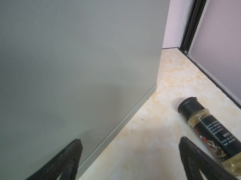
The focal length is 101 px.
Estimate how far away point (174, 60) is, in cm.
35.7
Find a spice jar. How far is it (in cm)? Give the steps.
Location: (215, 135)
Opposite edges: (207, 147), (225, 128)
Size in pixels = √((225 - 207)² + (147 - 128)²) = 26 px
Actual size ≈ 3.8 cm
Distance from the camera = focal length × actual size / size in pixels = 101 × 3.8 / 26 = 14.8 cm
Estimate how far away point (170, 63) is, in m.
0.35
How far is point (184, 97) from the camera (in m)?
0.24
